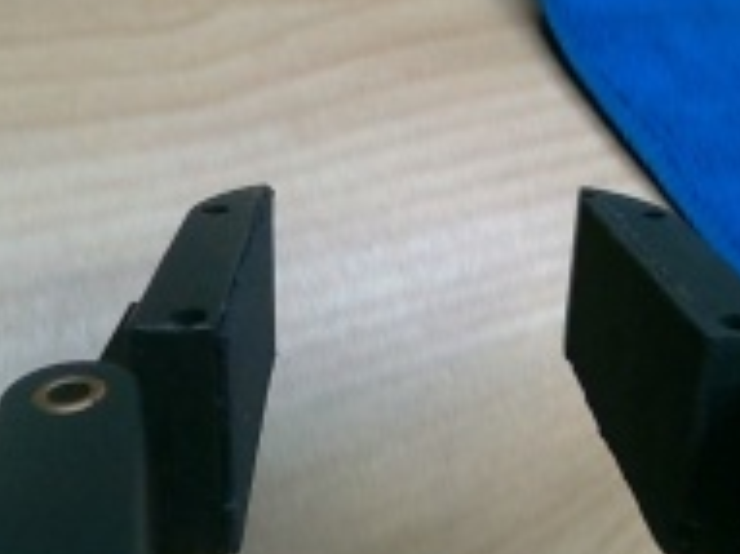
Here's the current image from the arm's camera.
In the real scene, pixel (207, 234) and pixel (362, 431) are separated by 5 cm, point to point.
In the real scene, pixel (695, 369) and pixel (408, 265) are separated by 8 cm, point to point.
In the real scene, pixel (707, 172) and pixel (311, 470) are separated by 11 cm, point to point.
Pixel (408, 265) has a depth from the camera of 15 cm.
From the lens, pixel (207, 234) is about 9 cm away.
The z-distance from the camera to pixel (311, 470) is 12 cm.
